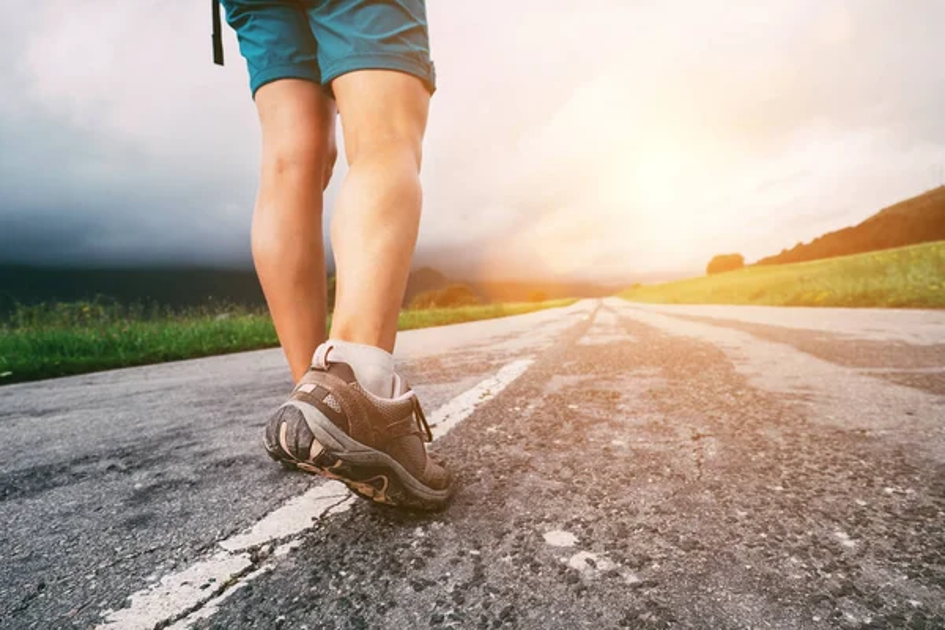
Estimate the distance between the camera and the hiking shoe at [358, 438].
approx. 0.633 meters
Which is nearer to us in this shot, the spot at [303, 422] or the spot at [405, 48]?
the spot at [303, 422]
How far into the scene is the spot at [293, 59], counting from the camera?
approx. 0.893 meters
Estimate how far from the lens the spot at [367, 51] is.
approx. 0.767 meters
